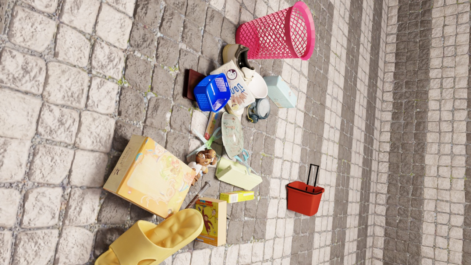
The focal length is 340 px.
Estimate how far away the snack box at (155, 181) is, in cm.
83.4
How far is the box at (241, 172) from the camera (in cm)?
115.1
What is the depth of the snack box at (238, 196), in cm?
116.0
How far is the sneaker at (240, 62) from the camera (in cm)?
111.2
